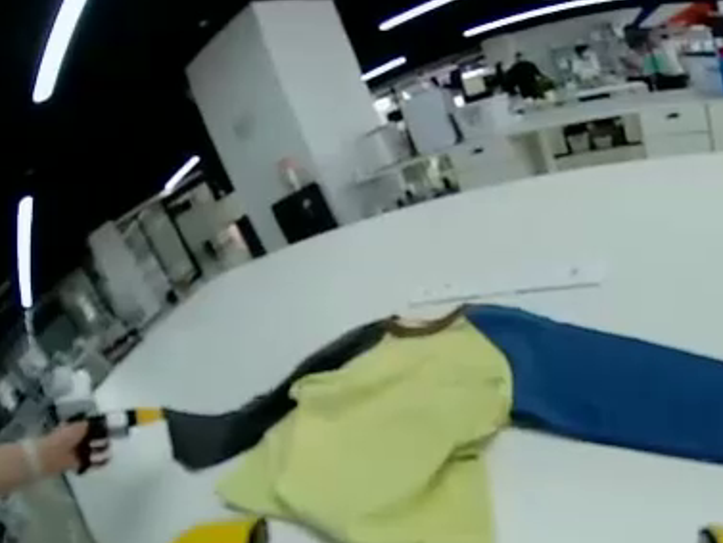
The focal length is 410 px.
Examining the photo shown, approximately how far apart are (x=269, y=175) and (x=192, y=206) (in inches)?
136.38

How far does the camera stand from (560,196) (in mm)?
776

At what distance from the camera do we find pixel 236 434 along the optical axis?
0.506 metres

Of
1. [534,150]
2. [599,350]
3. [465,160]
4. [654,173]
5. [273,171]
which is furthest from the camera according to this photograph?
[273,171]

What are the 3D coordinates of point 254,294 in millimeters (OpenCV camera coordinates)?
(-329, 59, 1198)

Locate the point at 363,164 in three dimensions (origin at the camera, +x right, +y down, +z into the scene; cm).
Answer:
(-1.6, -78.6, 290.2)

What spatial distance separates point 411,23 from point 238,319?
5813mm

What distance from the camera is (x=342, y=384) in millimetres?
480

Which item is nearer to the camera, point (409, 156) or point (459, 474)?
point (459, 474)

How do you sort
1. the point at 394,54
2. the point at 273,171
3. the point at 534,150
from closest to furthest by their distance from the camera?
the point at 534,150, the point at 273,171, the point at 394,54

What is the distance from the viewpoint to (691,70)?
1873 millimetres

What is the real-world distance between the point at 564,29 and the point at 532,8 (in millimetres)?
604

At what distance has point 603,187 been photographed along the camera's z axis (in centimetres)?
73.6

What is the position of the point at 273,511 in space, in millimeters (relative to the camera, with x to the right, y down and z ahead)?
(-103, 228, 346)

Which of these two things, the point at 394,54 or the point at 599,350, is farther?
the point at 394,54

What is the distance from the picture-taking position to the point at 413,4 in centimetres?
434.8

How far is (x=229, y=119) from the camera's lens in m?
3.135

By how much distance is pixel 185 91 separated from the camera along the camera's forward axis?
3418 mm

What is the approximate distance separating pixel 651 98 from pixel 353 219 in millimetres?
2310

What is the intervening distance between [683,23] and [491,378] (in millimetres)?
6440

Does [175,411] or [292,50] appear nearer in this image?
[175,411]

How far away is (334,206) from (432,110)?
1.008 meters

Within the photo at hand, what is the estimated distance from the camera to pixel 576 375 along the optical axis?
315 mm
